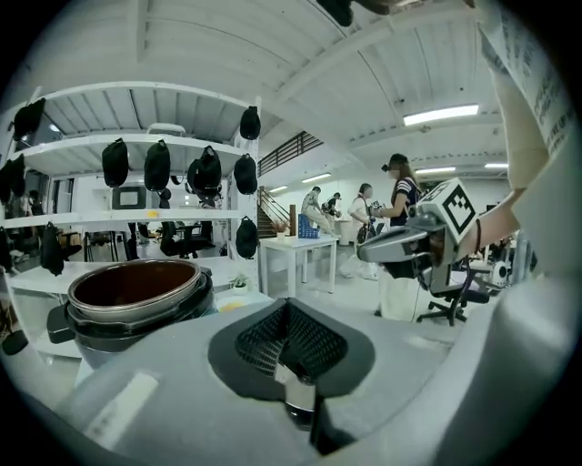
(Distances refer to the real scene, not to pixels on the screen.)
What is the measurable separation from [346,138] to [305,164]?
1885 mm

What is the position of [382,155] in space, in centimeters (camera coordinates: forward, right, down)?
(316.2, 273.2, -218.0)

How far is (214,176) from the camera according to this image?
67.0 cm

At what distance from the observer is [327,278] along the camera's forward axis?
2.25 m

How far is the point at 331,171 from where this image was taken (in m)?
4.49

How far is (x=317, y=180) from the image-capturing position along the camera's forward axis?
487.2 centimetres

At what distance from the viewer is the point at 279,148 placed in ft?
15.36

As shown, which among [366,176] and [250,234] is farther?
[366,176]

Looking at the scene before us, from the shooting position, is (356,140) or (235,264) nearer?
(235,264)

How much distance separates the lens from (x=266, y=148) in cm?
480.7

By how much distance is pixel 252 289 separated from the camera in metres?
0.58

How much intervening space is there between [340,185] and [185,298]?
4864 mm

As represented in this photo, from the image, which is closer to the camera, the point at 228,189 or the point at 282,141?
the point at 228,189

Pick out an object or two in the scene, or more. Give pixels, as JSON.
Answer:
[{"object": "pot", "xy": [133, 298]}]

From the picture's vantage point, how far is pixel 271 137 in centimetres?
408.6

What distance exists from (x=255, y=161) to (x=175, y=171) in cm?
74.9

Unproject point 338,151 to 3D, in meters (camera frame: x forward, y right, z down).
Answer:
(2.903, 1.246, -1.913)

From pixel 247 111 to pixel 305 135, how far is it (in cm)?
397.4
